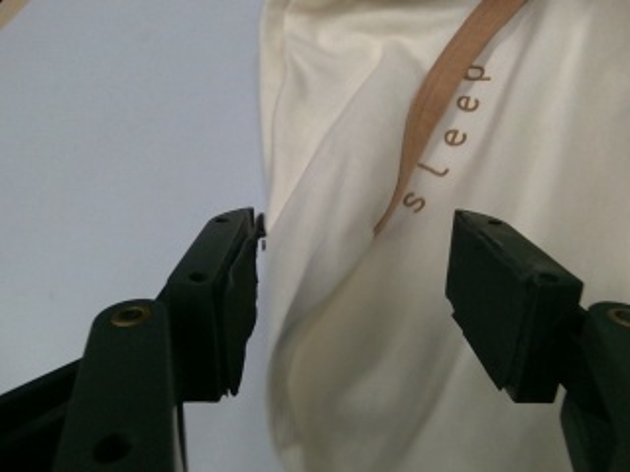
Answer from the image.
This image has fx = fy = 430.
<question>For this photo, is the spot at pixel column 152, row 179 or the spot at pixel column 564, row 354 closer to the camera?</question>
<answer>The spot at pixel column 564, row 354.</answer>
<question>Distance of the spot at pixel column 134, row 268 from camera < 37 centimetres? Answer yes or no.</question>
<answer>Yes.</answer>
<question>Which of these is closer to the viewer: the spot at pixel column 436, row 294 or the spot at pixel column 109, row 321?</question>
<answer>The spot at pixel column 109, row 321.</answer>
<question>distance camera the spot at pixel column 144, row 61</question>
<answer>Approximately 23.7 centimetres.</answer>
